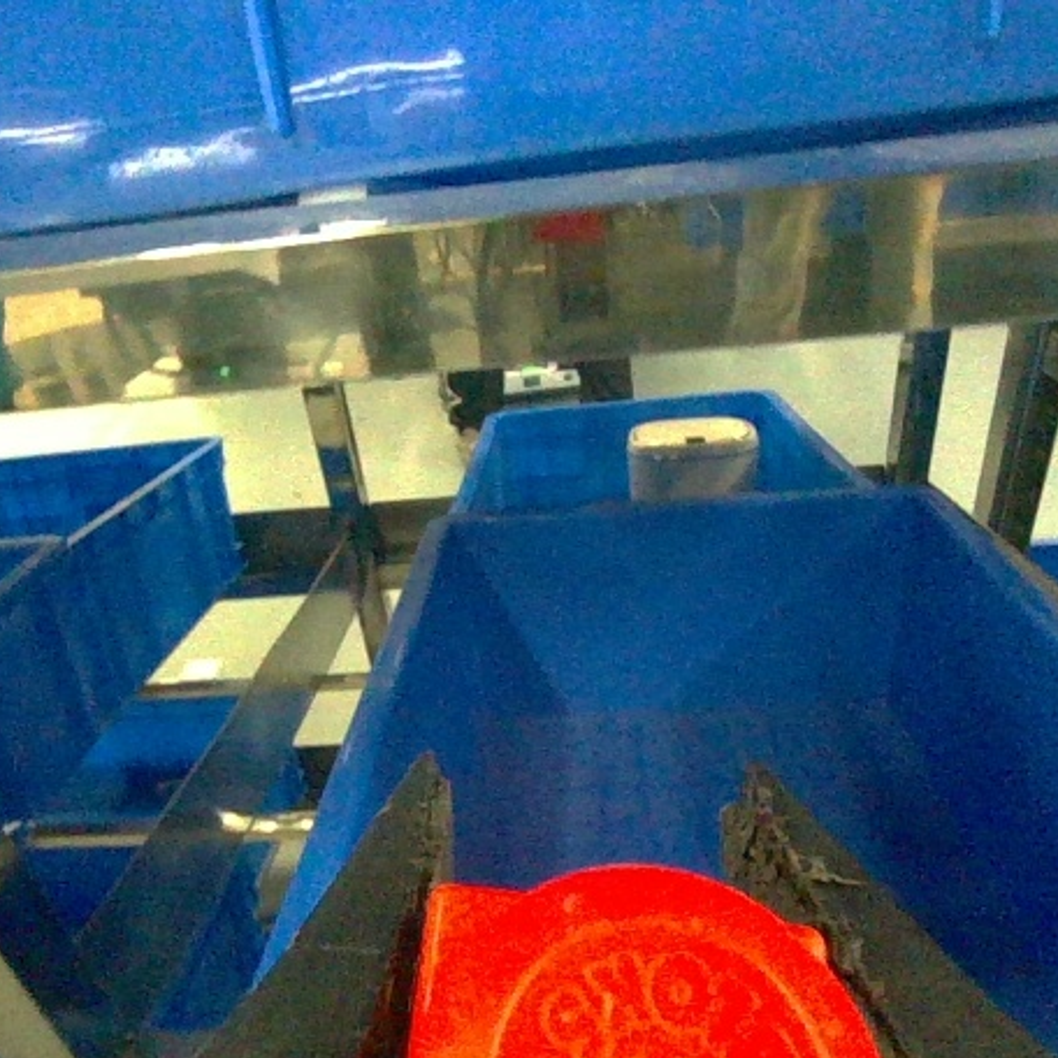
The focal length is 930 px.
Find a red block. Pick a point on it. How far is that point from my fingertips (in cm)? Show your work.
Where the fingertips would meet: pixel (579, 789), depth: about 10.1 cm
Red block: pixel (636, 1010), depth: about 6.5 cm
Forward = object depth - fingertip depth = 6.5 - 10.1 = -3.6 cm
Right of the fingertips: about 0.1 cm
Down from the fingertips: about 0.7 cm
Distance = sqrt(forward^2 + right^2 + down^2) = sqrt((-3.6)^2 + 0.1^2 + 0.7^2) = 3.7 cm
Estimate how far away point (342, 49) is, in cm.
24.1
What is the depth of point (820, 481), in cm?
77.9
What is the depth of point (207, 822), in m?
0.638
